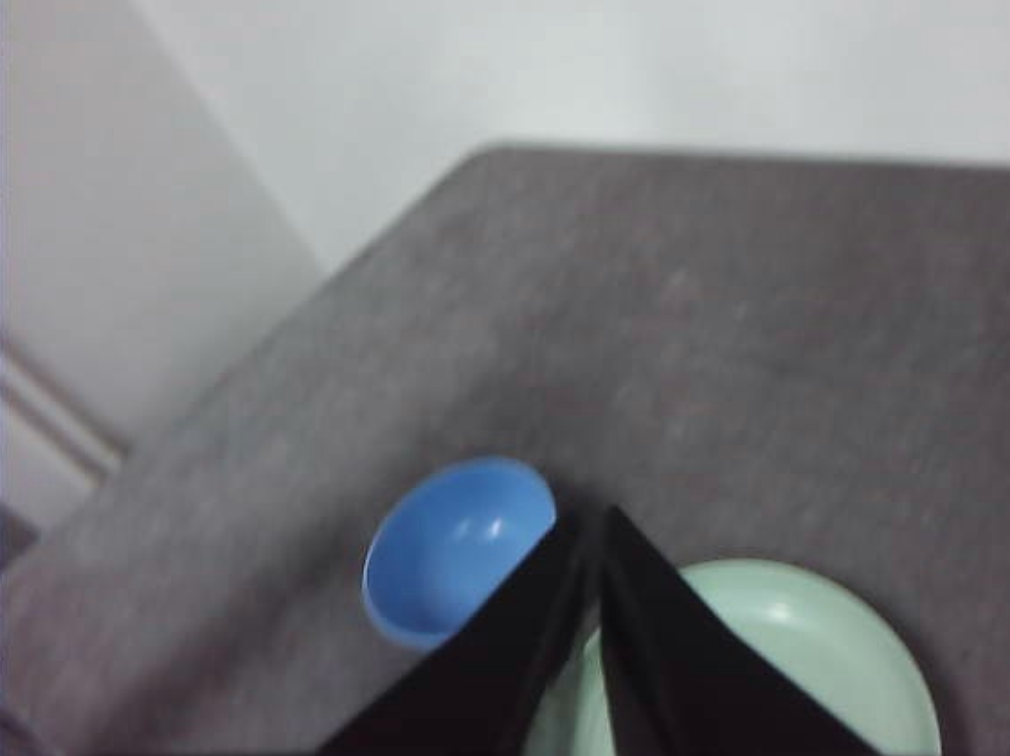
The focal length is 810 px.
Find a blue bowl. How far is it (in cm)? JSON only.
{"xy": [443, 549], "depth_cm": 57.5}
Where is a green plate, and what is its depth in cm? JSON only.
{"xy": [809, 623], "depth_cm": 46.8}
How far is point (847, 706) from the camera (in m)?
0.433
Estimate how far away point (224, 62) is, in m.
1.293
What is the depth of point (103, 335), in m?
1.355
